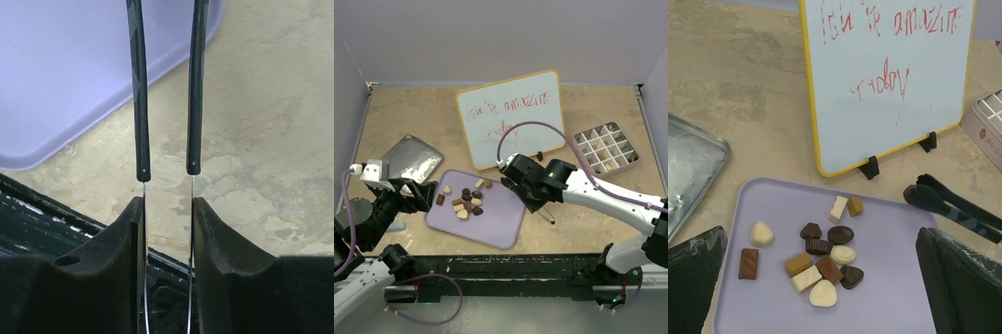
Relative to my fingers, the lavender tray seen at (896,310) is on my right.
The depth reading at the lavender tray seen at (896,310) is 0.421 meters.
